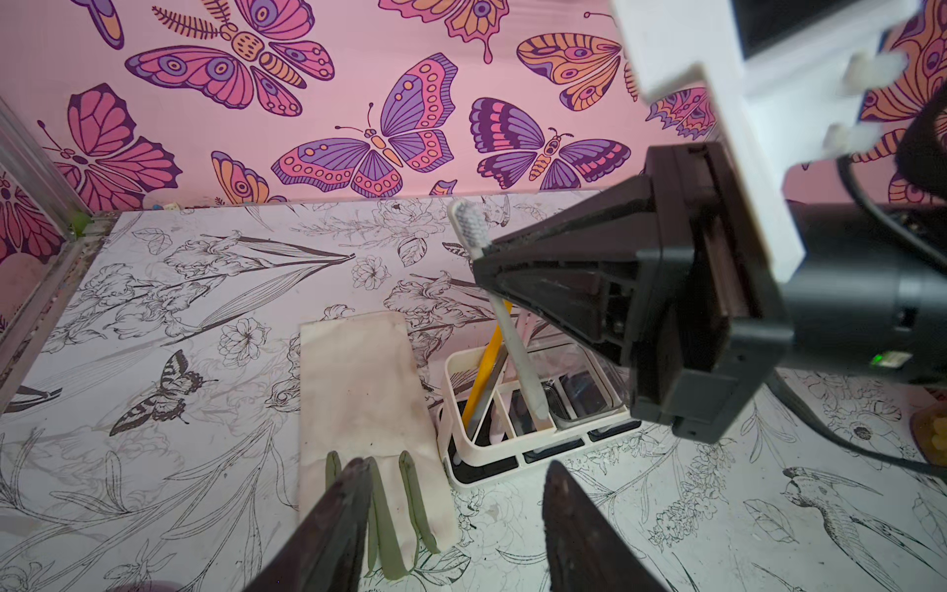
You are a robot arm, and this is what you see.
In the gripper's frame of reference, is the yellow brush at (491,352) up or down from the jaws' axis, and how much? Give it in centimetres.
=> Down by 8.7 centimeters
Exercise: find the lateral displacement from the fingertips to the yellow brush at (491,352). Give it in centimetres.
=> Right by 2.9 centimeters
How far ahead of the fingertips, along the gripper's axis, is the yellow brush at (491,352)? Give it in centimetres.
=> About 17.2 centimeters
